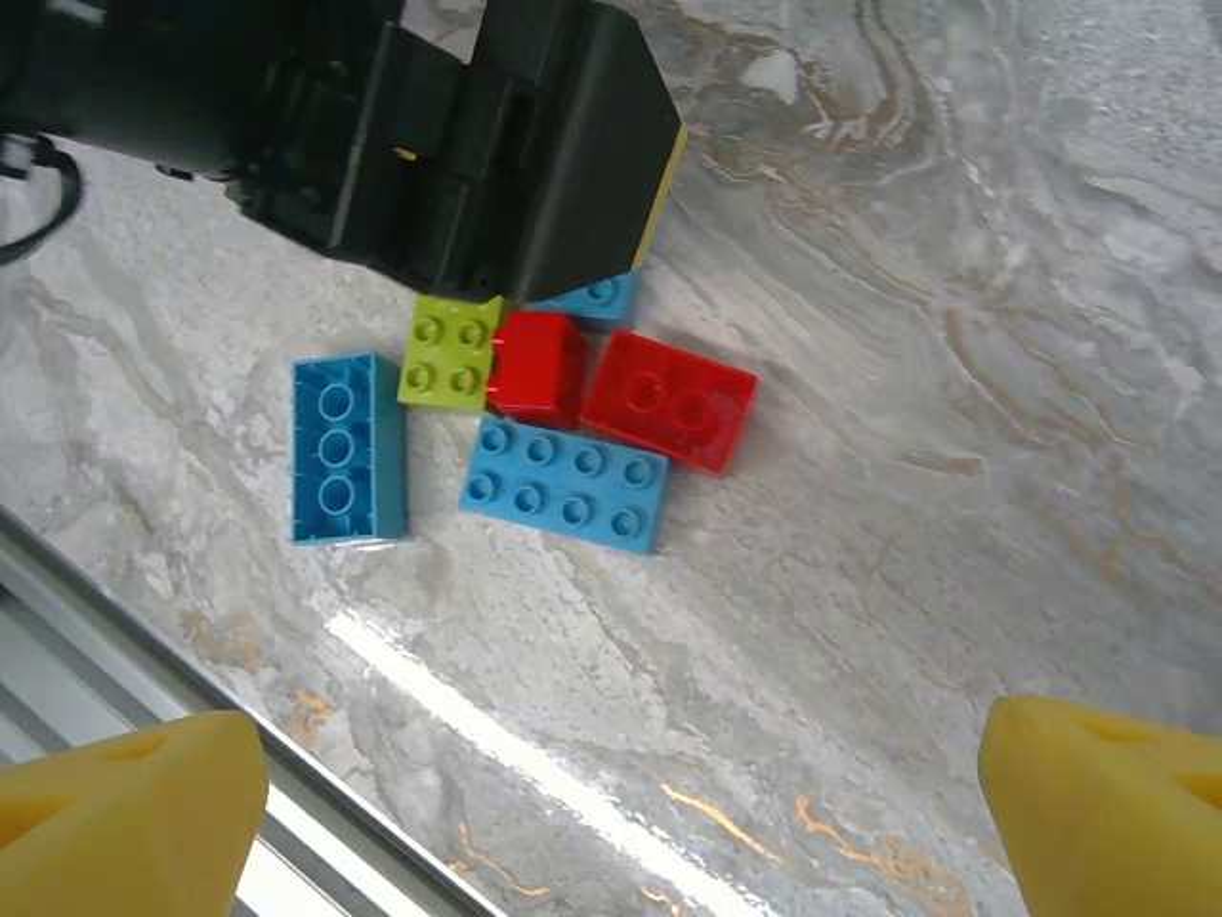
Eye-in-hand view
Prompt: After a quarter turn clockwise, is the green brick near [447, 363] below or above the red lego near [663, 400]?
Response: above

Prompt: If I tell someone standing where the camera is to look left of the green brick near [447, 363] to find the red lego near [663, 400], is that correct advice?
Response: no

